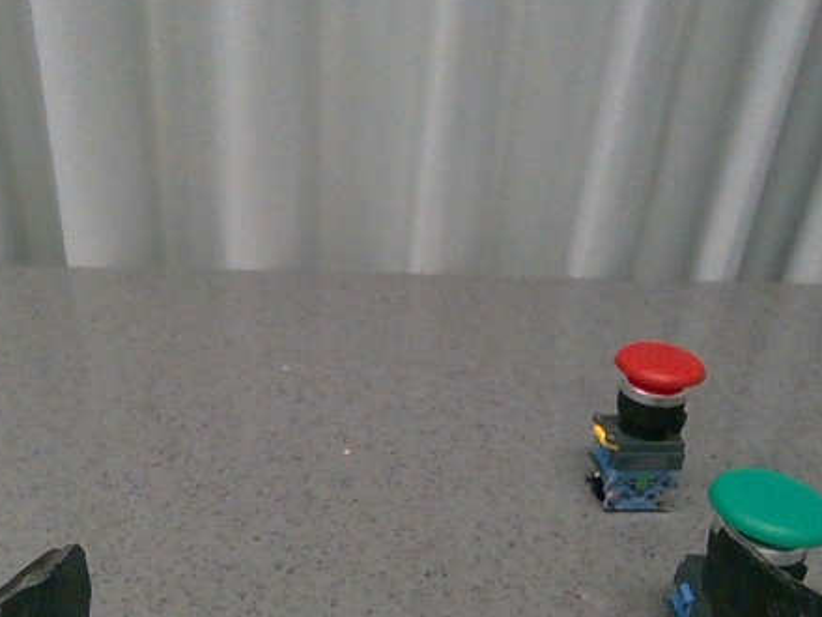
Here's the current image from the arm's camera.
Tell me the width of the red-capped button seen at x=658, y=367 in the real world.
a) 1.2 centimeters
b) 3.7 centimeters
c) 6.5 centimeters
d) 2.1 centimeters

b

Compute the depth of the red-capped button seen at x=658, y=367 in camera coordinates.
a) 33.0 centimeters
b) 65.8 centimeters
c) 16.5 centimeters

a

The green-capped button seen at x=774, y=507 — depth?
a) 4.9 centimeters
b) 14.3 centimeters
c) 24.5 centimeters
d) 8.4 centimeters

c

